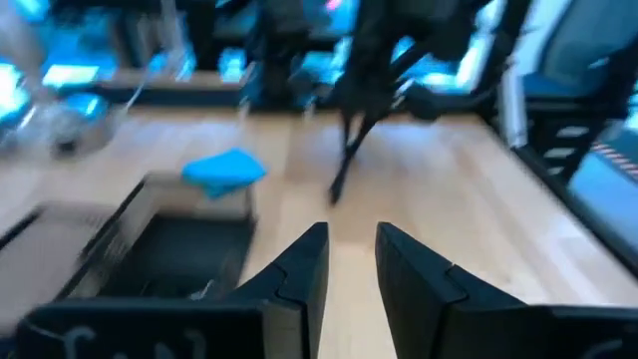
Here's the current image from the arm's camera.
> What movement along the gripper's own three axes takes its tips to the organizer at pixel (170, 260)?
Left 0.15 m, down 0.11 m, forward 0.15 m.
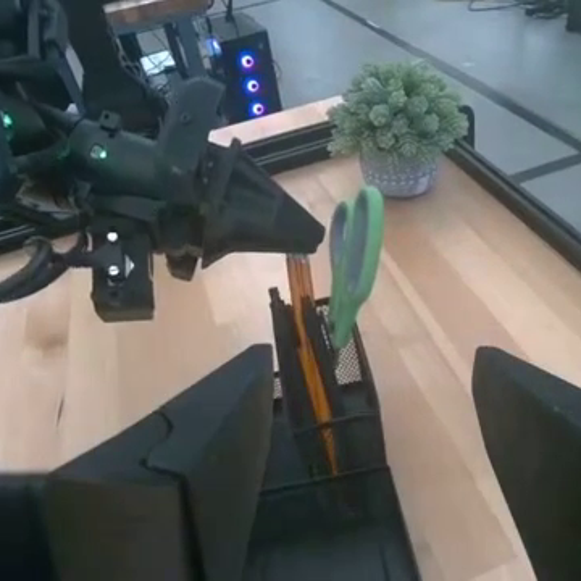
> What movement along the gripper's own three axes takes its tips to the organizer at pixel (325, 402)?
Left 0.01 m, down 0.14 m, forward 0.20 m.
